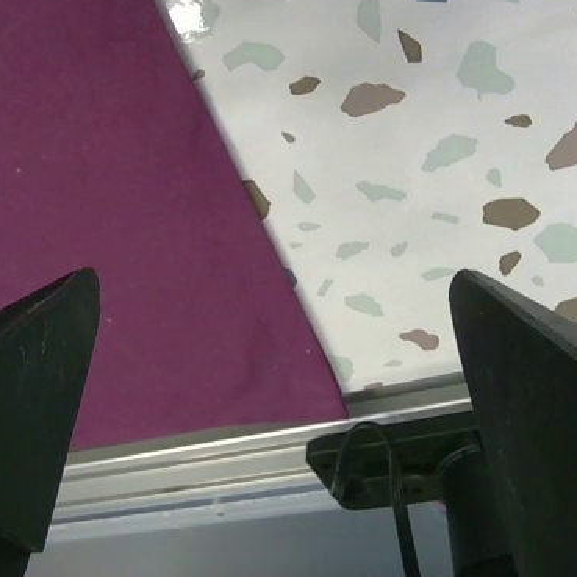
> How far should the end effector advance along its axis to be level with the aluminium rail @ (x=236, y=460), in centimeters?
It's 3.8 cm.
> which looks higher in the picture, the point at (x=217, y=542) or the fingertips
In the picture, the fingertips appear higher than the point at (x=217, y=542).
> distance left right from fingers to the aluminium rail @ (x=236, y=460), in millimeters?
It's 24 mm to the left.
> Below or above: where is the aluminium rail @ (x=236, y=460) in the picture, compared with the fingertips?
The aluminium rail @ (x=236, y=460) appears below the fingertips in the picture.
